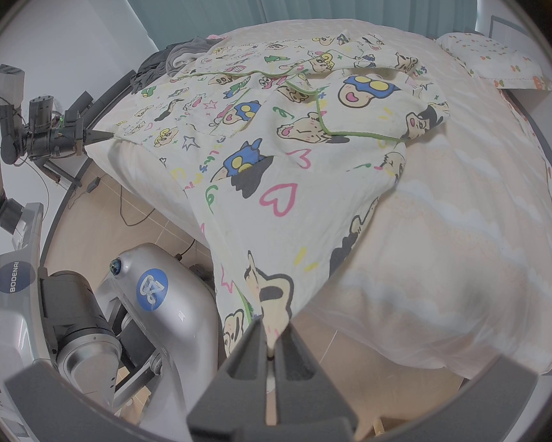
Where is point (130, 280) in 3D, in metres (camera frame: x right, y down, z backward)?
(-0.348, 0.139, -0.297)

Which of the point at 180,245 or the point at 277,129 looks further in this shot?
the point at 180,245

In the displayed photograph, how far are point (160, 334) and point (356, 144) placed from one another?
430 mm

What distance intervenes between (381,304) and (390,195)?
77 mm

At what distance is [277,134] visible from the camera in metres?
0.134

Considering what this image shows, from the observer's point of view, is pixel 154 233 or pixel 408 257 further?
pixel 154 233

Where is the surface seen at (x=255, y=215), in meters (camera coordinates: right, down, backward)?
(-0.012, -0.004, -0.100)

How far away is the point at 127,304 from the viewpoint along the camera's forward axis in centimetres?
28.0

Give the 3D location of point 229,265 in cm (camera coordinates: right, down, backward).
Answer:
(-2.9, 2.8, -10.1)

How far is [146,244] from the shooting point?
0.371 meters

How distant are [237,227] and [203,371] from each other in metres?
0.332

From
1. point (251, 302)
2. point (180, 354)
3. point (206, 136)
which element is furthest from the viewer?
point (180, 354)

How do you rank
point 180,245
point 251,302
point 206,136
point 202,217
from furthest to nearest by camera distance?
1. point 180,245
2. point 206,136
3. point 202,217
4. point 251,302

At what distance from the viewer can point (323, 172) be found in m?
0.106

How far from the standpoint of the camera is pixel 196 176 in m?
0.140

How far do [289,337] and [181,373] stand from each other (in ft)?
1.106

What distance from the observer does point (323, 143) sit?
121mm

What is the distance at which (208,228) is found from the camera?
114 millimetres

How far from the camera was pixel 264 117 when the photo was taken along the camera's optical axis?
0.453 ft

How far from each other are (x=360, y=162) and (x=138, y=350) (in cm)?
57.5

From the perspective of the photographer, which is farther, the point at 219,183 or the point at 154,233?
the point at 154,233

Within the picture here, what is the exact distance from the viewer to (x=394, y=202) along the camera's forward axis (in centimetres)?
10.4

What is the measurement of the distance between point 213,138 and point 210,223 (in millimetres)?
103
